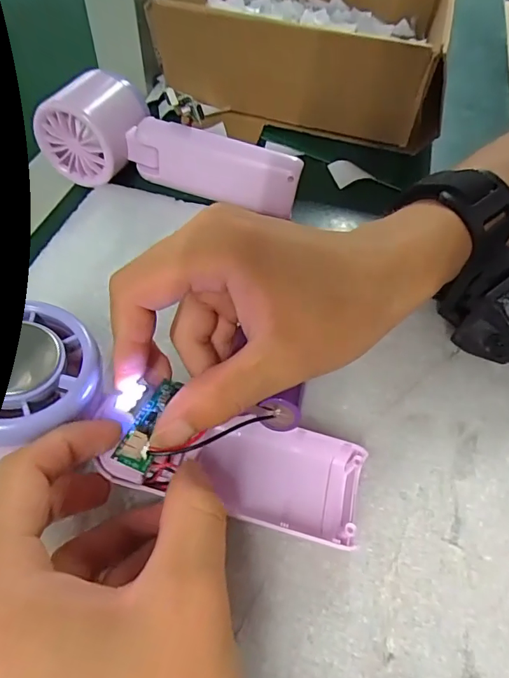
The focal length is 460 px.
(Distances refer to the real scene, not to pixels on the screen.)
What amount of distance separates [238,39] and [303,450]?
28.3cm

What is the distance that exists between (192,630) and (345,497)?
0.318 ft

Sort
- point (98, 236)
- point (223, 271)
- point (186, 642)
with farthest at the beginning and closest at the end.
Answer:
point (98, 236) → point (223, 271) → point (186, 642)

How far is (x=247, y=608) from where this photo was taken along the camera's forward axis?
0.171 metres

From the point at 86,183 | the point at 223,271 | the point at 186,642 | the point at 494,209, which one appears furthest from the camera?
the point at 86,183

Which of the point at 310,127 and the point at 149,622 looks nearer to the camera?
the point at 149,622

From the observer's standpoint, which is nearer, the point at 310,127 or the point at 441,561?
the point at 441,561

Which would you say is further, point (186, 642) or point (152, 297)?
point (152, 297)

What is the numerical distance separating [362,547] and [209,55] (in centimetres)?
33.5

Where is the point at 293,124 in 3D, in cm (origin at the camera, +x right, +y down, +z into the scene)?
(3.1, -17.0, 36.3)

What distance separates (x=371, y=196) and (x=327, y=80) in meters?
0.087

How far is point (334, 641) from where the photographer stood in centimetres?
16.5

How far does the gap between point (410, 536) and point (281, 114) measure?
1.018 ft

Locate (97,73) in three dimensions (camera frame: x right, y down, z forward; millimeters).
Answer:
(-98, -166, 287)

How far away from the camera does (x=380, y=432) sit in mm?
213

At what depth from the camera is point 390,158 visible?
1.158 feet

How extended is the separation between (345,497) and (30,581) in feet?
0.403

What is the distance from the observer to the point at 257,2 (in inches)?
17.23

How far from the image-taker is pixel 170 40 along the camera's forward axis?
33.6cm

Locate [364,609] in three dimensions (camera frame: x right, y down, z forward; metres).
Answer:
(0.041, 0.101, 0.171)

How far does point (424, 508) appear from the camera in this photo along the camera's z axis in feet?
0.633

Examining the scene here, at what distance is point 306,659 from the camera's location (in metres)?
0.161

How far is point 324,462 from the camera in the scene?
195 mm
